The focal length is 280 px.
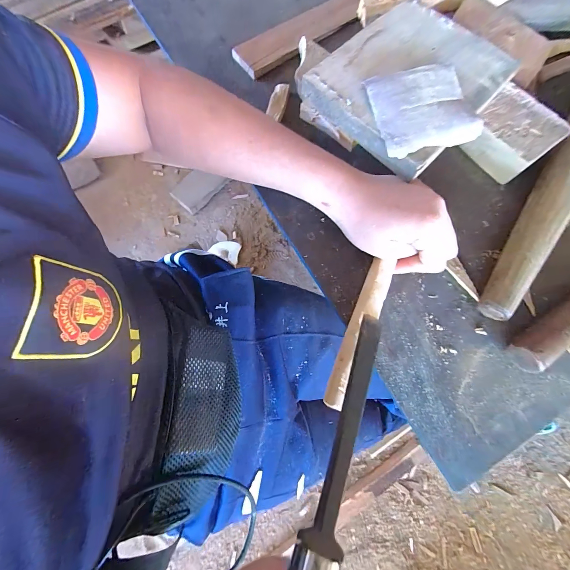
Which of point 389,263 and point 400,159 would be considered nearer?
point 400,159

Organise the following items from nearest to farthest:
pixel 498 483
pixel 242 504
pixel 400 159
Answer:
pixel 400 159 < pixel 242 504 < pixel 498 483

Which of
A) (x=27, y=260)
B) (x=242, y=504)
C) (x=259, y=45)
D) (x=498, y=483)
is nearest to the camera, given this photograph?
(x=27, y=260)

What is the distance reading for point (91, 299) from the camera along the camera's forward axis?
0.210m

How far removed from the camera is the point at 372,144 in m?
0.264

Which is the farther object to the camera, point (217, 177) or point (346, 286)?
point (217, 177)

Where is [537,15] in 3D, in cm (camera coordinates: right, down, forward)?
(30.2, -32.2, 33.7)

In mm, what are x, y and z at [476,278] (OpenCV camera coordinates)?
(201, -7, 295)

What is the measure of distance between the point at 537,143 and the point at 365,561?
1077 millimetres

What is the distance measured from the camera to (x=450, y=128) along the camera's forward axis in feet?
0.809

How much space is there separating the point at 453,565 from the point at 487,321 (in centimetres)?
97.8

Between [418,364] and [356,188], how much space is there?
177 millimetres

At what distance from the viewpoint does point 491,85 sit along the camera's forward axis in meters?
0.264

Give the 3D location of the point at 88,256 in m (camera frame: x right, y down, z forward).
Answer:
(-0.154, -0.023, 0.221)

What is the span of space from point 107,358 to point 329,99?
0.998 feet

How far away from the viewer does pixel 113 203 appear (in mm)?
1075

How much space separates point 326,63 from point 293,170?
0.114m

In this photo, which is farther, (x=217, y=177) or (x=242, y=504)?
(x=217, y=177)

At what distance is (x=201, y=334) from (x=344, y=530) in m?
0.894

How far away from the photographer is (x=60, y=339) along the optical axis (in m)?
0.186

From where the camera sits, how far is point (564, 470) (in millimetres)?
865

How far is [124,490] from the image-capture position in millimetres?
248

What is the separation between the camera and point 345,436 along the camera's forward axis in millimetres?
188
